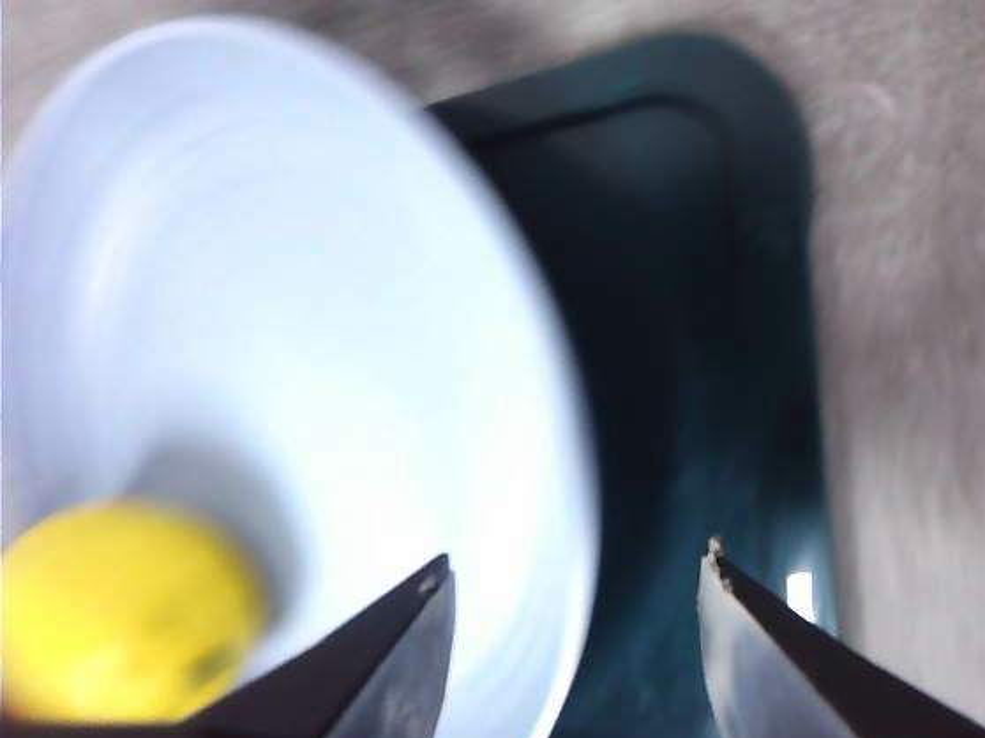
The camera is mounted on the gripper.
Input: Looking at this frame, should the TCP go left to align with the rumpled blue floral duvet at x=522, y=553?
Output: Not in frame
Input: Please say distance from gripper finger tip until the lemon. A rough figure will do. Write numbers in words.
Output: Thirteen centimetres
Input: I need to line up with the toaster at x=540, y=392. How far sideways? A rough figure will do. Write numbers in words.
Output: Can't see any toaster
